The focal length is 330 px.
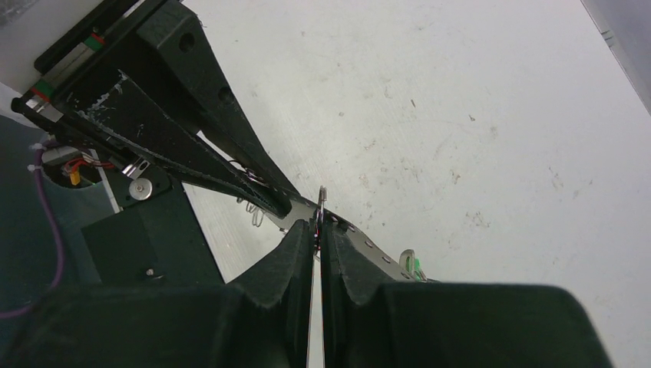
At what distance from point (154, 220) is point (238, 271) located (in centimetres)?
12.7

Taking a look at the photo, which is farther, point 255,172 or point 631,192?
point 631,192

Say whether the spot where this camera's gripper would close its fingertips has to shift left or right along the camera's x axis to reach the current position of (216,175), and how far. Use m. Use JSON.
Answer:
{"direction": "left", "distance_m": 0.052}

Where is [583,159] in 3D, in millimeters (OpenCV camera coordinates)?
(400, -37, 506)

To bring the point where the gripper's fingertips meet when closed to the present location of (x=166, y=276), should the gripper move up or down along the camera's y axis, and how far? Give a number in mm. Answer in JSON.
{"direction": "down", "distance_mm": 100}

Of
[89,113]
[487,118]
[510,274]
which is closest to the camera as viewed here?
[89,113]

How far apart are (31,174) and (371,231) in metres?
0.450

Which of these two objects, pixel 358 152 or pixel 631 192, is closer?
pixel 358 152

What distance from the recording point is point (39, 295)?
404 millimetres

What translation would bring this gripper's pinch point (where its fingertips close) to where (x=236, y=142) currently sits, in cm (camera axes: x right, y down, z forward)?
(-4.2, -3.9, 2.4)

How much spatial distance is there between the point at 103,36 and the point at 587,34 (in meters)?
0.693

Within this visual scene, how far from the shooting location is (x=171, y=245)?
42.7cm

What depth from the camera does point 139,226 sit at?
426 millimetres

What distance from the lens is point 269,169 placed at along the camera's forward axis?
18.7cm

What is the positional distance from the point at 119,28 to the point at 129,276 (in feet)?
1.237

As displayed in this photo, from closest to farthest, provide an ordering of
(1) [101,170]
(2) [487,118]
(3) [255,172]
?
(3) [255,172], (1) [101,170], (2) [487,118]

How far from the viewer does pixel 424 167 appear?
479mm

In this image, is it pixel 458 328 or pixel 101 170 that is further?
pixel 101 170

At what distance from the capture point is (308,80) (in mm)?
483

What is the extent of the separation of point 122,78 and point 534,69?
59.0 centimetres

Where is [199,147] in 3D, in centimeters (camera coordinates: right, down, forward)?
(-6.0, -1.7, 16.2)

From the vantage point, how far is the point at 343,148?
472 millimetres

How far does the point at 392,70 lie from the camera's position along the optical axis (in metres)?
0.499

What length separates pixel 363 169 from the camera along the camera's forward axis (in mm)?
470

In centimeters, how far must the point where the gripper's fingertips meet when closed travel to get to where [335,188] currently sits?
31.3

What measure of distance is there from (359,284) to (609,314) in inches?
23.03

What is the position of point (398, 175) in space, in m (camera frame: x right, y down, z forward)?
(0.107, -0.012, 0.473)
